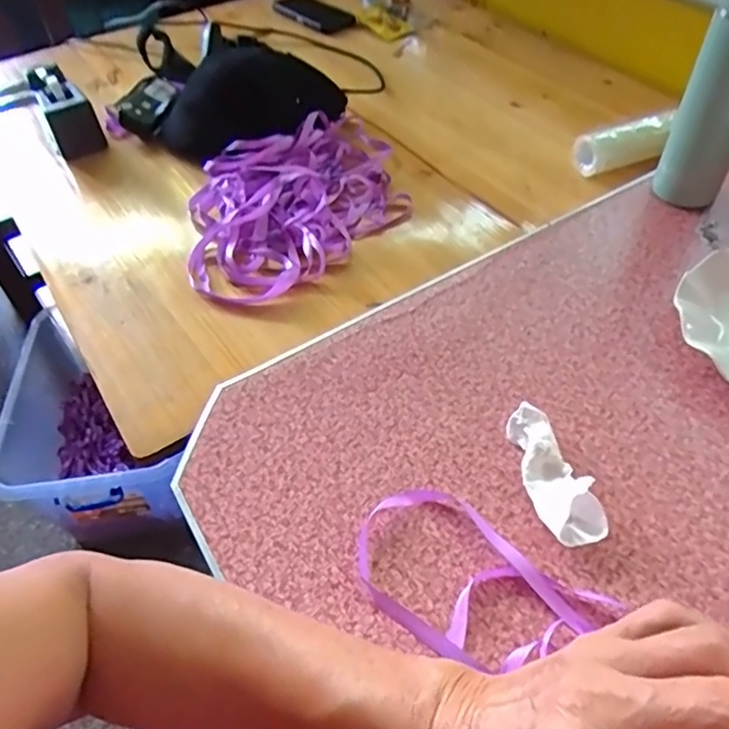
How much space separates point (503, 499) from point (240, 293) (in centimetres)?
32.8

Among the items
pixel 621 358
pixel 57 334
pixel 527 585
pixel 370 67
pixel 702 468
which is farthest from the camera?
pixel 57 334

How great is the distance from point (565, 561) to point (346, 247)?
0.385 m

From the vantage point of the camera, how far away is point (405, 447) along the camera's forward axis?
0.461 meters

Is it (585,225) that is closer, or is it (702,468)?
(702,468)

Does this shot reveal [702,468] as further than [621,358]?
No

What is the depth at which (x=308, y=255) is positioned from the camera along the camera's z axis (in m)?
0.613

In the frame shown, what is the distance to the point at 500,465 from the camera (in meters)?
0.447

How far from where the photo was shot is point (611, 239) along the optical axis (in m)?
0.599

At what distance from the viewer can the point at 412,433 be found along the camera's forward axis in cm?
46.8

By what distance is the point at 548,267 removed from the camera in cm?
57.5

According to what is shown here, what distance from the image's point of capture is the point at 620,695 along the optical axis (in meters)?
0.209

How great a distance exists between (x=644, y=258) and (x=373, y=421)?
12.61 inches

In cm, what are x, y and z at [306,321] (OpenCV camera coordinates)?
(-5.6, -4.2, 58.3)

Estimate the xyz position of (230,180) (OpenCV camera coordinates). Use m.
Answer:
(-0.152, -0.208, 0.679)

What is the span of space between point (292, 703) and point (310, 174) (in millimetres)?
534

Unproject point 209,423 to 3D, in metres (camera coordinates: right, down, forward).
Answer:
(-0.124, 0.047, 0.481)

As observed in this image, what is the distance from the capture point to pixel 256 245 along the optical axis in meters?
0.635

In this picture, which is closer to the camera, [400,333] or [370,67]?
[400,333]

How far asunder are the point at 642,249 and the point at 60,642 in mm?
573

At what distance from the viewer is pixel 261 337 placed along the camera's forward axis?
576 mm

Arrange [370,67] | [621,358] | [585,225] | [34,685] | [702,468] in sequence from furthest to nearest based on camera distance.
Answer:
[370,67] → [585,225] → [621,358] → [702,468] → [34,685]

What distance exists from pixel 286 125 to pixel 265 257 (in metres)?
0.189
